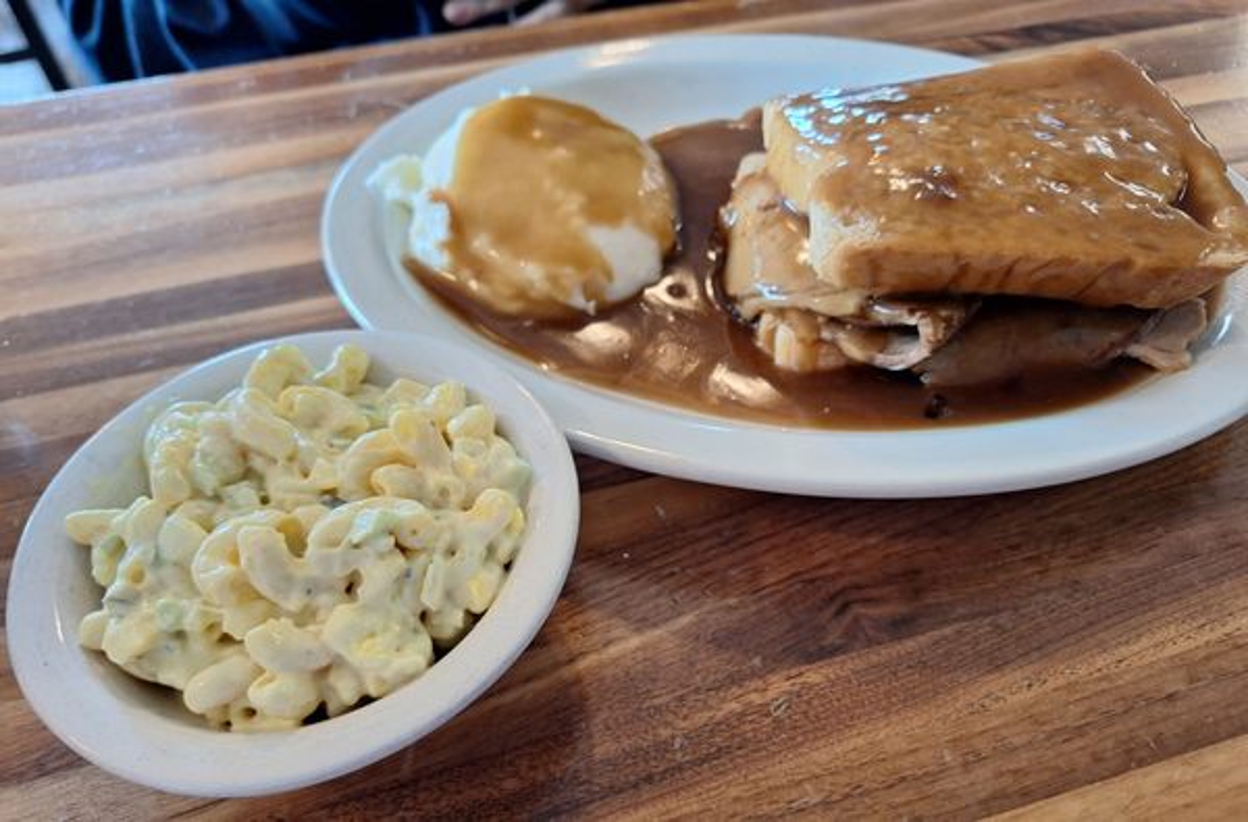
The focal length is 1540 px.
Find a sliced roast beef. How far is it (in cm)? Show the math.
Position in the image: (1061, 340)
Edge pixels: (914, 369), (1205, 323)
Size in the image = √((1205 − 914)² + (369 − 323)²) = 295 px
True size ≈ 7.5 cm
Distance = focal length × true size ÷ size in the image = 1540 × 7.5 ÷ 295 = 39.2 cm
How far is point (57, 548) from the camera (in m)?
0.32
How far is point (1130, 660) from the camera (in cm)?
33.6
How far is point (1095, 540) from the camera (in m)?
0.36
